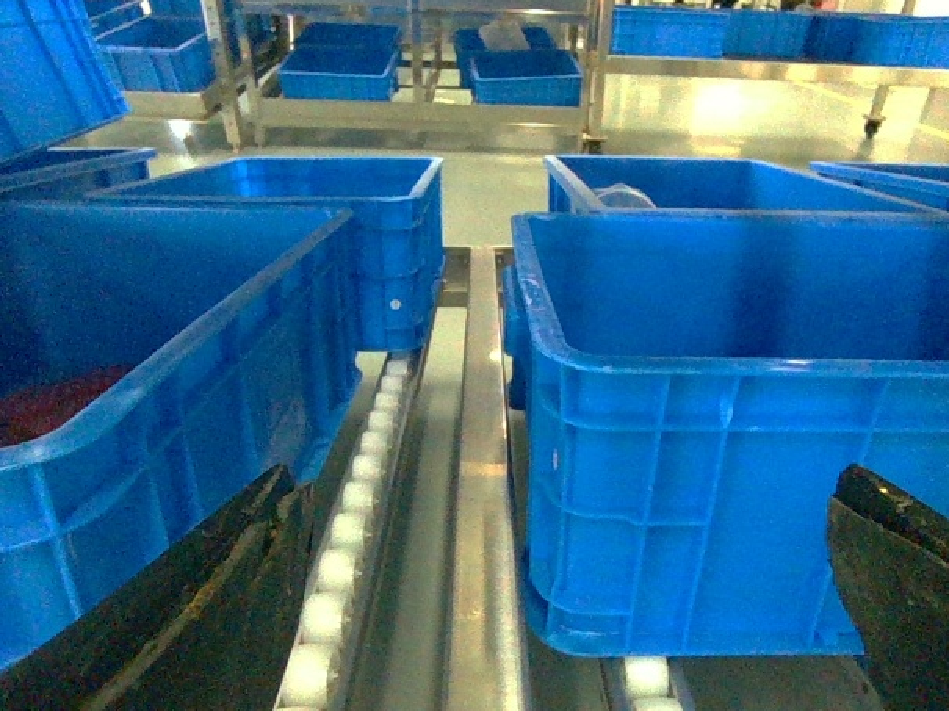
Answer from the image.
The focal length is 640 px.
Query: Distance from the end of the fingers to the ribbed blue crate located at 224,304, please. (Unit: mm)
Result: 273
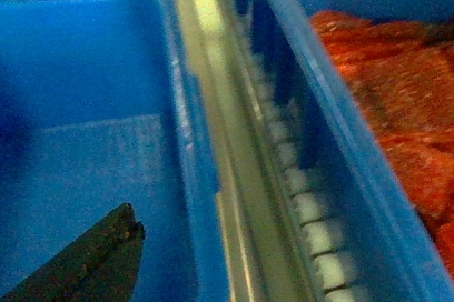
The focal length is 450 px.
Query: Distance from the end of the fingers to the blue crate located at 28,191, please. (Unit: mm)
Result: 430
